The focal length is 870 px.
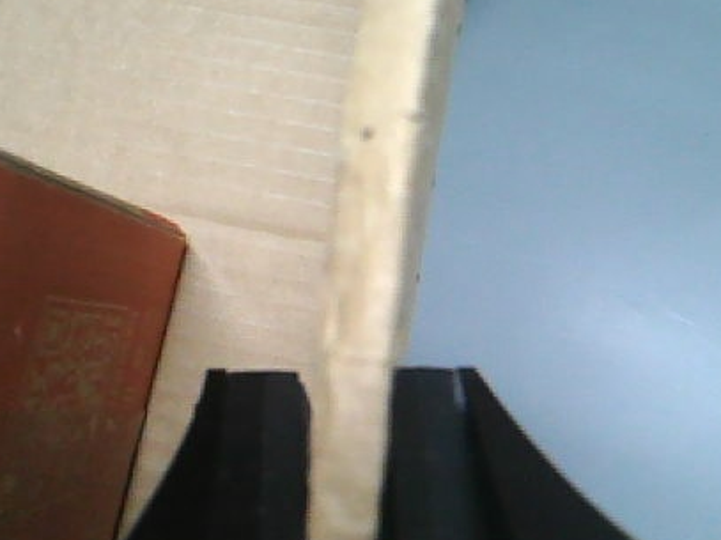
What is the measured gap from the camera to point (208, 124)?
0.280 meters

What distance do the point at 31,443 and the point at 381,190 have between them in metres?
0.113

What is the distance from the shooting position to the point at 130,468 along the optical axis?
0.263 m

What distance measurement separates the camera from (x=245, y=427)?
10.0 cm

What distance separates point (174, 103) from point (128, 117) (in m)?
0.016

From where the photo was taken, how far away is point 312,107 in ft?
0.922

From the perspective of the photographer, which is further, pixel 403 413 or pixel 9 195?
pixel 9 195

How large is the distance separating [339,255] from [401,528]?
3.1 cm

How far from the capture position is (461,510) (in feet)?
0.300

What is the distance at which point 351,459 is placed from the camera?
96 millimetres

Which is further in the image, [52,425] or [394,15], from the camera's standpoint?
[52,425]

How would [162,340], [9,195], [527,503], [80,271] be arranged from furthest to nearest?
[162,340]
[80,271]
[9,195]
[527,503]

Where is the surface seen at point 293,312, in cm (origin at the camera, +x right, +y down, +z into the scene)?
(-2.1, 1.3, 27.4)

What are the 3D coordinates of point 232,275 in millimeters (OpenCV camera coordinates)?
(-40, 2, 273)

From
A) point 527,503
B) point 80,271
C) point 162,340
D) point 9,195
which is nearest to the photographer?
point 527,503

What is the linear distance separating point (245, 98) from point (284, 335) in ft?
0.257

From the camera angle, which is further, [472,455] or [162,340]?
[162,340]

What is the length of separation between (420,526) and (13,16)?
0.864 feet

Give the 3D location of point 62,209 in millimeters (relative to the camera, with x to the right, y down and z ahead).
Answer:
(-62, -13, 181)

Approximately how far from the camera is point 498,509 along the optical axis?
0.087 meters

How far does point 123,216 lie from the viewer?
0.199m

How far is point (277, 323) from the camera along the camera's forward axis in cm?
27.4
